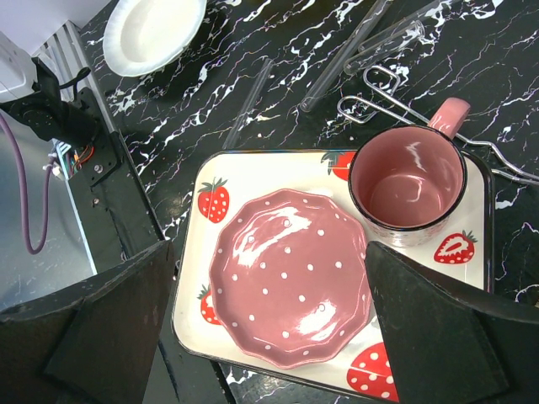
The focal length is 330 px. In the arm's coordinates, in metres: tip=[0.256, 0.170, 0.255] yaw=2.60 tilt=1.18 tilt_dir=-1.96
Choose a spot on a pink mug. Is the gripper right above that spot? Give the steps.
Pink mug: pixel (407, 180)
Going straight down, the gripper lands at: (345, 278)
Offset right in the image ≈ 0.074 m
Offset up in the image ≈ 0.102 m
Image right, in the arm's axes = (cos(yaw), sin(yaw)) = (cos(2.60), sin(2.60)) = (-0.857, 0.516)
Image up, in the arm's axes = (-sin(yaw), cos(yaw)) = (-0.516, -0.857)
Move = offset right × image right + offset up × image up = 0.074 × (-0.857, 0.516) + 0.102 × (-0.516, -0.857) = (-0.116, -0.049) m
Goal = tip + move = (0.256, 0.170) + (-0.116, -0.049) = (0.140, 0.121) m
Distance to move = √((-0.116)² + (-0.049)²) = 0.126 m
Lined up (within 0.02 m)? 0.126 ≥ 0.02, so no
